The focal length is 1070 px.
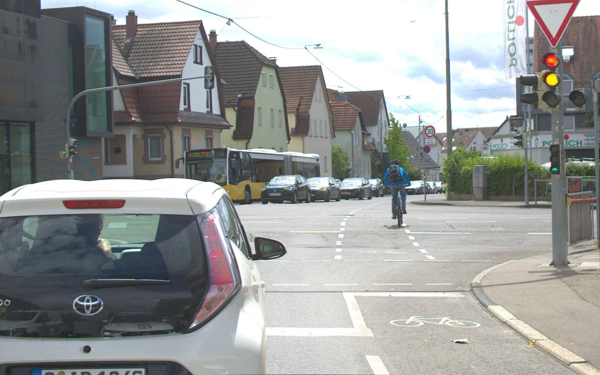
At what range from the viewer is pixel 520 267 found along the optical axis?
1665 centimetres

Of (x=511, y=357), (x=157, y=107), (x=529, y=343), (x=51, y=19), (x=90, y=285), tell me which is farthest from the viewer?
(x=157, y=107)

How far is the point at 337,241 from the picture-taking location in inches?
919

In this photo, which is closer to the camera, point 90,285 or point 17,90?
point 90,285

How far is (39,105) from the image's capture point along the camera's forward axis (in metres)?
46.4

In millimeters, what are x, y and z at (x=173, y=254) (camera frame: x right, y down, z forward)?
(-575, 325, 4953)

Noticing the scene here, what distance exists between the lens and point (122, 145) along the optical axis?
63130 mm

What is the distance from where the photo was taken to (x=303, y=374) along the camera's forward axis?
8.15 m

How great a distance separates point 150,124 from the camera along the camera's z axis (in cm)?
6128

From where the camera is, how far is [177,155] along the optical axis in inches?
2447

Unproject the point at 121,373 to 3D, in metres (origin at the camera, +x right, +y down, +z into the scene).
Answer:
(-0.79, 0.84, 4.76)

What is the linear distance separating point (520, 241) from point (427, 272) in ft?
28.0

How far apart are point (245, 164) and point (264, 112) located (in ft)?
73.3

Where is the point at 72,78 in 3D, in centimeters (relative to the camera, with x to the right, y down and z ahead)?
(-1060, -492, 5040)

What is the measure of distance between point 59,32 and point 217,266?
46007 mm

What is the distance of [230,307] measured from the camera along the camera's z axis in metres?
4.96

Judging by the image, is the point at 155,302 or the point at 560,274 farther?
the point at 560,274

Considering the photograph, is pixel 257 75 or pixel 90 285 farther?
pixel 257 75

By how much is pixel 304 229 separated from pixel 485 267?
971 centimetres

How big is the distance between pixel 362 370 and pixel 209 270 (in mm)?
3450

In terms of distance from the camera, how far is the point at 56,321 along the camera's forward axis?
4.78 meters

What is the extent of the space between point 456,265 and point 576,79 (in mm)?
64546

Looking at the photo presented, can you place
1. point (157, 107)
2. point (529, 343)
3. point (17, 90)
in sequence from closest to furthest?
point (529, 343)
point (17, 90)
point (157, 107)
